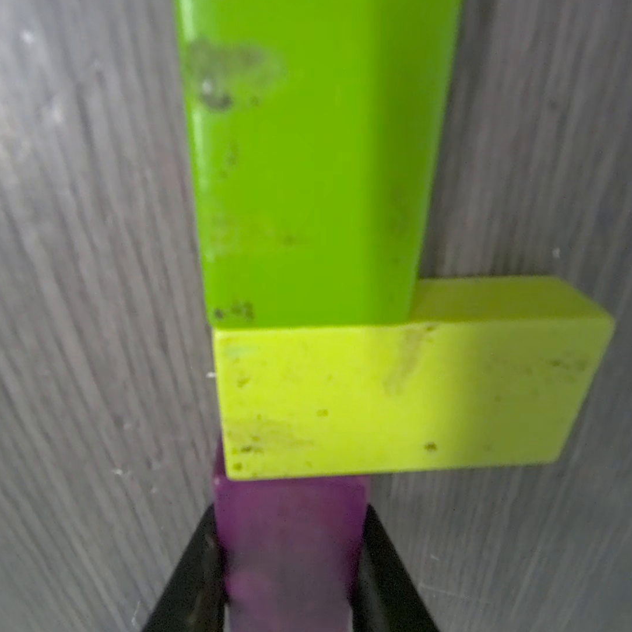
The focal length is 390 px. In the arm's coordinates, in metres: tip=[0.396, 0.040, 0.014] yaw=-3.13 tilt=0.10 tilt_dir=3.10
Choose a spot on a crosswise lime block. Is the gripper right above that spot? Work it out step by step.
Crosswise lime block: at (402, 395)
Where the gripper would land: (298, 523)
Error right in the image ≈ 0.015 m
Error up in the image ≈ 0.049 m
Image right, in the arm's axes = (cos(yaw), sin(yaw)) = (cos(-3.13), sin(-3.13)) = (-1.000, -0.012)
Image up, in the arm's axes = (-sin(yaw), cos(yaw)) = (0.012, -1.000)
Move = error right × image right + error up × image up = 0.015 × (-1.000, -0.012) + 0.049 × (0.012, -1.000) = (-0.014, -0.049) m
New position = tip + move = (0.396, 0.040) + (-0.014, -0.049) = (0.382, -0.009) m
Distance to move = √((-0.014)² + (-0.049)²) = 0.051 m
Lined up (within 0.02 m)? 0.051 ≥ 0.02, so no
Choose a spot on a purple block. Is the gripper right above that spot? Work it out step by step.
Purple block: at (287, 504)
Where the gripper would land: (298, 523)
Error right in the image ≈ -0.003 m
Error up in the image ≈ 0.024 m
Image right, in the arm's axes = (cos(yaw), sin(yaw)) = (cos(-3.13), sin(-3.13)) = (-1.000, -0.012)
Image up, in the arm's axes = (-sin(yaw), cos(yaw)) = (0.012, -1.000)
Move = error right × image right + error up × image up = -0.003 × (-1.000, -0.012) + 0.024 × (0.012, -1.000) = (0.003, -0.024) m
New position = tip + move = (0.396, 0.040) + (0.003, -0.024) = (0.399, 0.016) m
Distance to move = √(0.003² + (-0.024)²) = 0.024 m
Lined up (within 0.02 m)? 0.024 ≥ 0.02, so no
